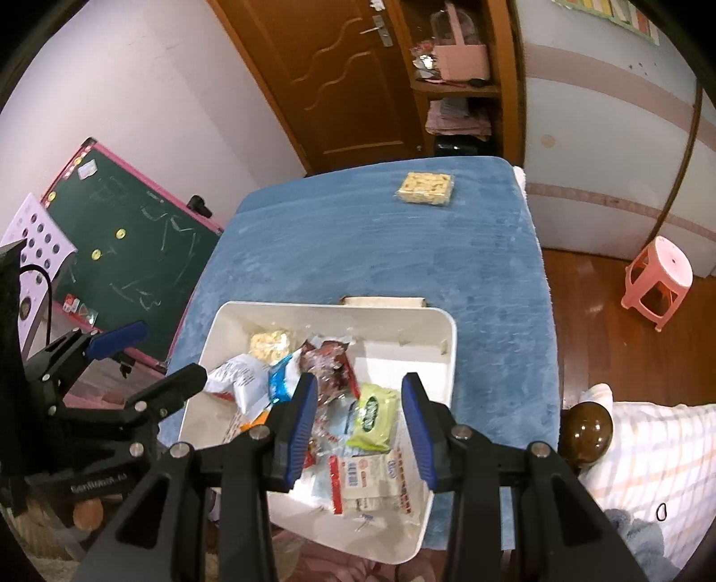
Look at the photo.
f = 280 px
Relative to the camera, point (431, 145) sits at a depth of 1346 mm.
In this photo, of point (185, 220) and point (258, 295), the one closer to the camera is point (258, 295).
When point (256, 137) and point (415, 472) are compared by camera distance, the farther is point (256, 137).
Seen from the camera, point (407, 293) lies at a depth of 371 mm.
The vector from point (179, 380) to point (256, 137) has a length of 1597 mm.
